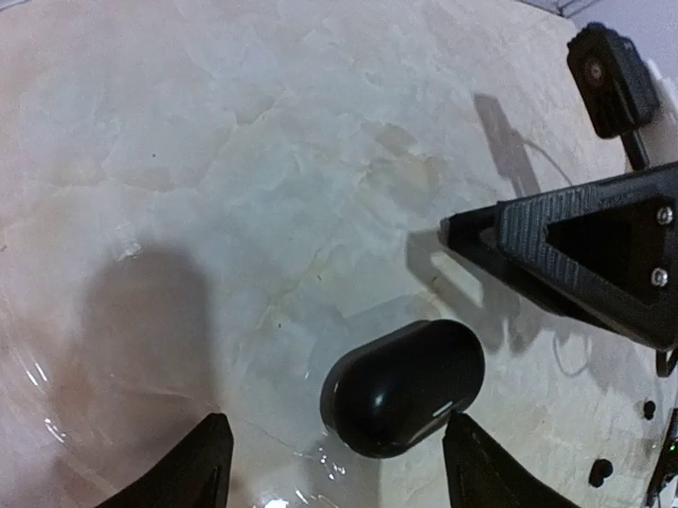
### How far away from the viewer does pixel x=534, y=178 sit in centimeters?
~21.2 centimeters.

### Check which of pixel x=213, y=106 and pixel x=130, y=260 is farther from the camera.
Pixel x=213, y=106.

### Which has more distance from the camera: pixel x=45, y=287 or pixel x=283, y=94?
Pixel x=283, y=94.

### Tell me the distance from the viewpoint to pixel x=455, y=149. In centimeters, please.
~17.4 centimeters.

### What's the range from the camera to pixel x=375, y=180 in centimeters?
~14.5 centimeters.

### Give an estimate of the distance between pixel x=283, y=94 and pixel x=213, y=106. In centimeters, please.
~2.9 centimeters.

